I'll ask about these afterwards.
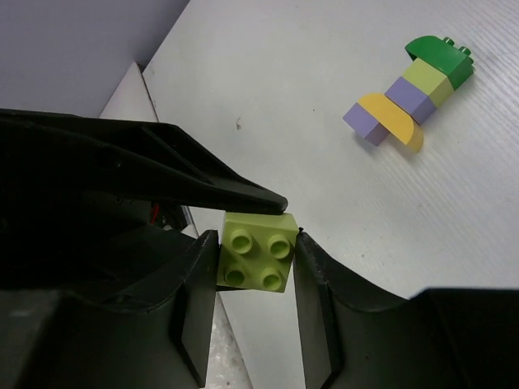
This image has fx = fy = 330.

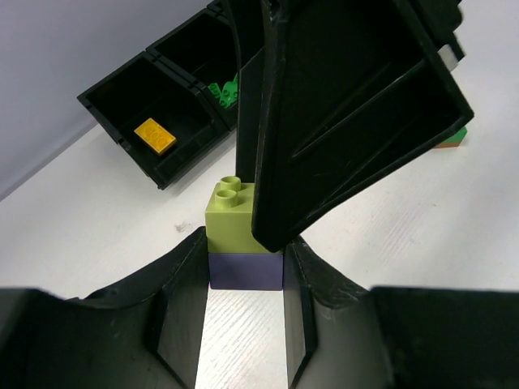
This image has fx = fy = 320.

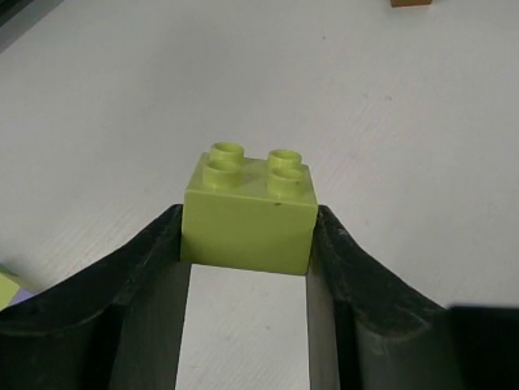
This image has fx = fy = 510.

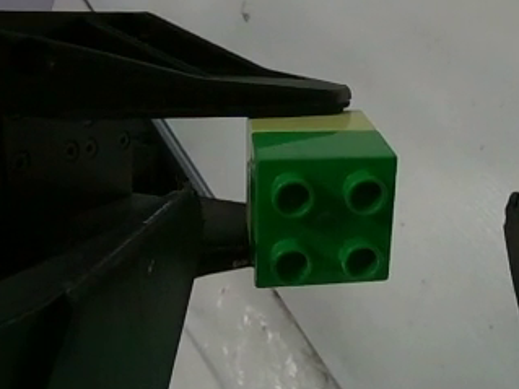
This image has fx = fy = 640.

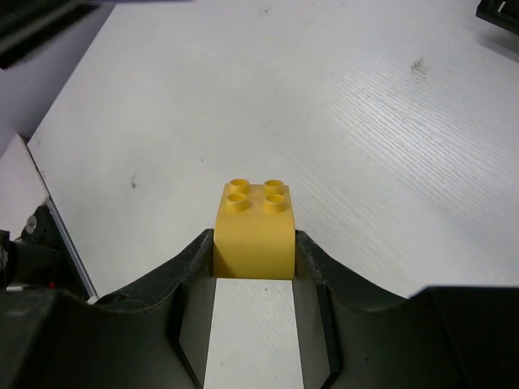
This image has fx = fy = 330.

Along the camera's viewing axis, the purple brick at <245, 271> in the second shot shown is 13.0 centimeters out.
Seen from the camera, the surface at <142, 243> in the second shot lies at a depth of 40.0 centimeters.
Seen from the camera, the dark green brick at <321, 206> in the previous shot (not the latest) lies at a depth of 14.2 centimeters.
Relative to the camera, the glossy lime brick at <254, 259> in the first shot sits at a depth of 13.7 centimeters.
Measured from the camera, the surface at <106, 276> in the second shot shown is 38.6 centimeters away.
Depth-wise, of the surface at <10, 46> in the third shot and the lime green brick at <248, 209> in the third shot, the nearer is the lime green brick at <248, 209> in the third shot.
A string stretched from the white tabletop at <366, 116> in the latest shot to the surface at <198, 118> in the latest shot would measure 20.1 centimeters.
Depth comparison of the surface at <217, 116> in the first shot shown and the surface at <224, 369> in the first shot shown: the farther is the surface at <217, 116> in the first shot shown.
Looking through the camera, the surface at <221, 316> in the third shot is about 32.2 centimeters away.
